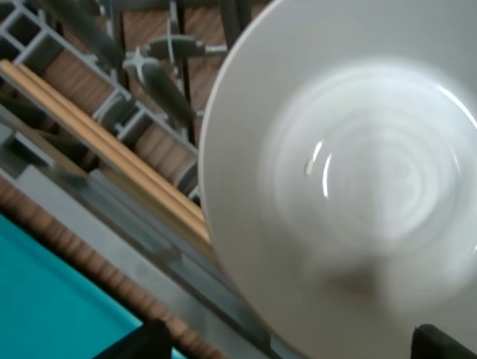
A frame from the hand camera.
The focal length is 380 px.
[request] What is the forward (approach-axis) distance from the jaw tips to the teal tray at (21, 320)?
[reply] 99 millimeters more.
[request] How far laterally do the gripper fingers have to travel to be aligned with the thin wooden chopstick at (115, 154)?
[reply] Best guess: 95 millimeters left.
[request] What direction, left or right, puts the gripper in line with the off-white bowl at (423, 149)?
[reply] Should be right.
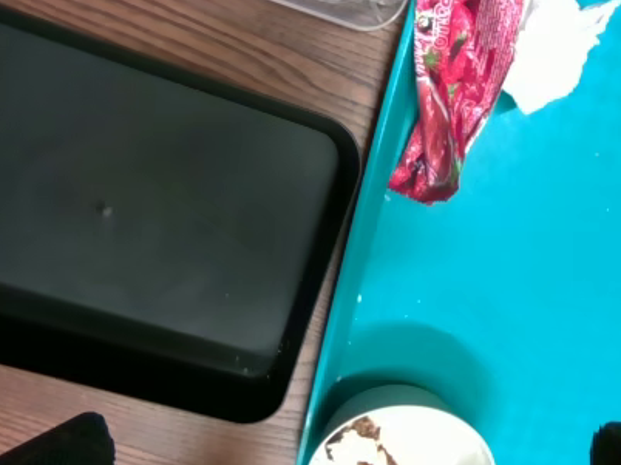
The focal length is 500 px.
[request] What is the forward (approach-axis) distance from the jaw tips to the red wrapper?
[reply] 213 millimeters more.
[request] How far laterally do the gripper fingers have to travel to be aligned with the red wrapper?
[reply] Best guess: 58 millimeters right.
[request] What direction, left or right, puts the gripper in line with the white tissue?
[reply] Should be right.
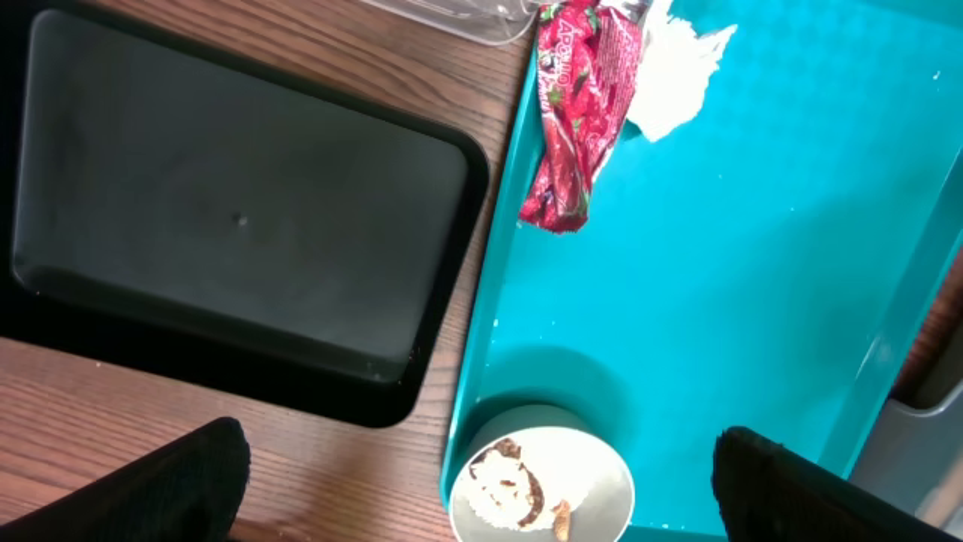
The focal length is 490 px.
[request] What is the forward (approach-axis) distance from the jaw tips to the red wrapper?
[reply] 213 millimeters more.
[request] How far laterally do the gripper fingers have to travel to be aligned with the black tray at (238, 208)?
[reply] Best guess: 148 millimeters left.
[request] What direction, left or right, puts the gripper in line with the red wrapper?
[reply] Should be right.
